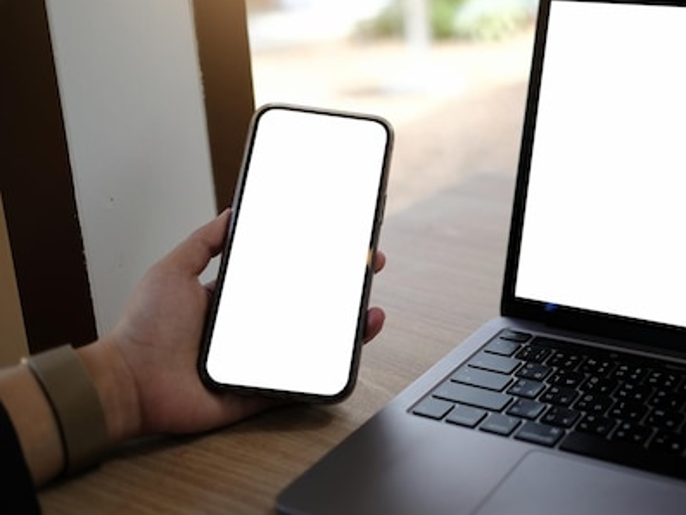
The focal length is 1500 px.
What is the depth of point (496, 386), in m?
0.73
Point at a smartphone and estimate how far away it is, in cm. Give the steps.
Pixel: (299, 254)
Edges: (268, 393), (330, 113)
Size in the image = √((330 − 268)² + (393 − 113)²) = 287 px
Real size ≈ 14.2 cm
Depth = focal length × real size / size in the image = 1500 × 14.2 / 287 = 74.2 cm
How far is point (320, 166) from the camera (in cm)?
75.5
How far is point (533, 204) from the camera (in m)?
0.78
